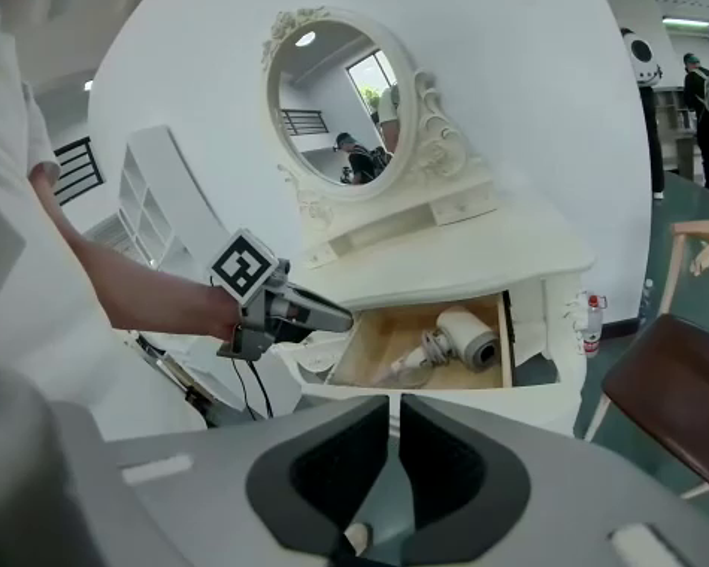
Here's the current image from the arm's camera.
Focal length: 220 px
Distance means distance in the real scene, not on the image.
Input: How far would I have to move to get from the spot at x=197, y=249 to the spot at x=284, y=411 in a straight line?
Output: About 112.8 centimeters
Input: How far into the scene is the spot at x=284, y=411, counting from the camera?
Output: About 138.9 centimeters
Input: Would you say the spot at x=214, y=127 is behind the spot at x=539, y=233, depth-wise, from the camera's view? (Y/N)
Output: Y
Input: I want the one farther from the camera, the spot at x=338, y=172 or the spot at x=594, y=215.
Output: The spot at x=338, y=172
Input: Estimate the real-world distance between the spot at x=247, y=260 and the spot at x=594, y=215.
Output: About 90.7 centimeters
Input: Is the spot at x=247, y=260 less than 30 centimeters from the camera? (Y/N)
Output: Y
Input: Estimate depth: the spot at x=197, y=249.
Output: About 119.9 centimeters
